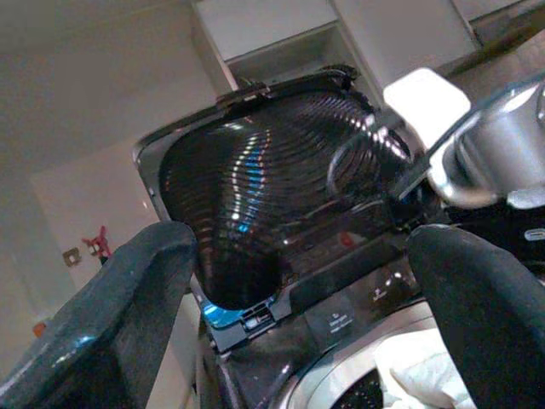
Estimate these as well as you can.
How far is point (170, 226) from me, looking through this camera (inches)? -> about 3.6 in
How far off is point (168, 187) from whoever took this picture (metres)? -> about 0.616 m
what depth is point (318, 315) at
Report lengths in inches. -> about 24.5 in
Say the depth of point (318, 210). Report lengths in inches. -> about 23.4 in
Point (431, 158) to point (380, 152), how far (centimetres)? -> about 41.5 cm
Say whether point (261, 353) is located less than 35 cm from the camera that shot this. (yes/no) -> no
